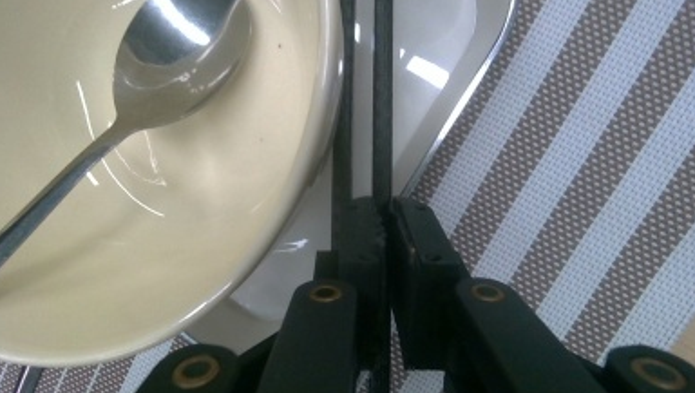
Measured from the camera, is the spot at <476, 287> farther than the spot at <581, 73>? No.
From the viewpoint of this shot, is the spot at <160, 276> under 200 millimeters away? Yes.
For the log: distance between the spot at <476, 287> and the spot at <73, 143>? Tell me briefly. About 132 millimeters.
How far back from the lens is the spot at <632, 180>? Answer in a sentence. The depth is 118 millimeters.
Work out how far the spot at <632, 180> is from the spot at <263, 187>. Tell me briefly. Estimated: 113 millimeters.
From the camera, how far is the spot at <263, 187>? Tell me briefly. Roughly 129 millimeters.
What's the camera depth reading for the spot at <73, 143>? Tell me briefly. Somewhere near 128 millimeters.
